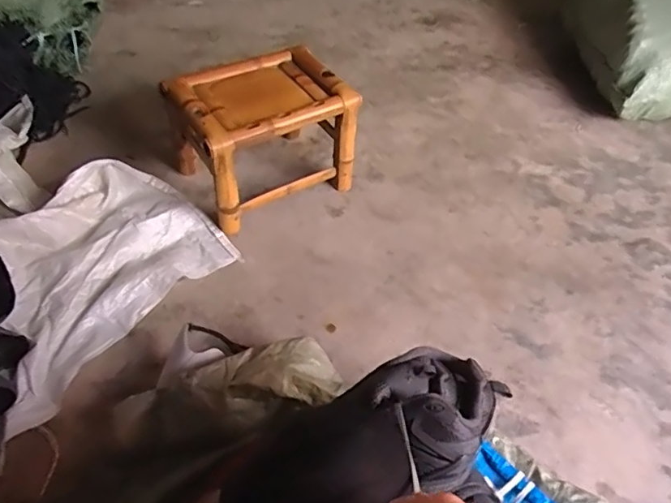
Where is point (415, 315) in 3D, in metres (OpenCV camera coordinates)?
(0.167, 0.134, 1.090)

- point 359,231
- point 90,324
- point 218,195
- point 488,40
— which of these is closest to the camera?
point 90,324

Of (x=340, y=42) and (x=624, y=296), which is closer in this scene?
(x=624, y=296)

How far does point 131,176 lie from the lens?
1.229 metres

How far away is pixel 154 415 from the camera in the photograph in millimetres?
802

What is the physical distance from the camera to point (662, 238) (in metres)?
1.298

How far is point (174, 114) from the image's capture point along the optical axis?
48.32 inches

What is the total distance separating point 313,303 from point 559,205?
2.451 ft

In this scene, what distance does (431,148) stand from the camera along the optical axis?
148.6 cm

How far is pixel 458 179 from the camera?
1.376 m

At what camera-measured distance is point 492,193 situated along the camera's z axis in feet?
4.429

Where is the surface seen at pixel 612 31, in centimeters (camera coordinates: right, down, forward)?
(84.2, -67.1, 159.2)

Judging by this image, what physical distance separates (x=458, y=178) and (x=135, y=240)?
81.9cm

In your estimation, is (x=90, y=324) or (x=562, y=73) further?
(x=562, y=73)

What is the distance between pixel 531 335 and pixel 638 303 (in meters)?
0.286

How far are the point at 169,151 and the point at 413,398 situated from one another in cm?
100.0

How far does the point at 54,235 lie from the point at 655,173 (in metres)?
1.553

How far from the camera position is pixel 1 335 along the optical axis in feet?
2.860

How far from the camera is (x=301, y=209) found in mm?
1385

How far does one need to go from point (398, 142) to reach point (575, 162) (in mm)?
501

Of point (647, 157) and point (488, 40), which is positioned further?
point (488, 40)

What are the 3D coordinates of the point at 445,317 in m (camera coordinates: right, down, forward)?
(0.229, 0.139, 1.090)

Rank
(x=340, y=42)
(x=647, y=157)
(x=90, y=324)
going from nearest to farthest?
(x=90, y=324), (x=647, y=157), (x=340, y=42)
